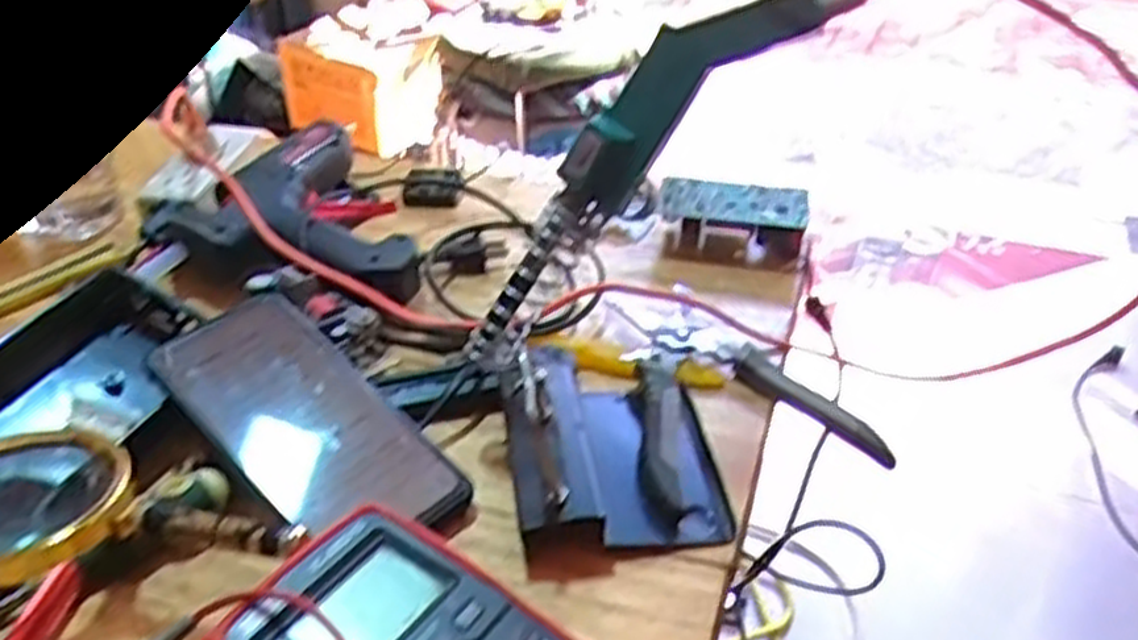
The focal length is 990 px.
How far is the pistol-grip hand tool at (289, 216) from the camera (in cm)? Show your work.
Edge pixels: (141, 228), (420, 262)
Real span across the line of sight ~ 17.4 cm
Apparent span = sqrt((420 - 141)**2 + (262 - 228)**2) = 281 px
Depth = focal length * real span / apparent span = 990 * 17.4 / 281 = 61.3 cm
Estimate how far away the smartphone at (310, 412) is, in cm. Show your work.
Edge pixels: (222, 314), (434, 527)
Real span across the line of sight ~ 14.3 cm
Apparent span = sqrt((434 - 222)**2 + (527 - 314)**2) = 301 px
Depth = focal length * real span / apparent span = 990 * 14.3 / 301 = 47.0 cm
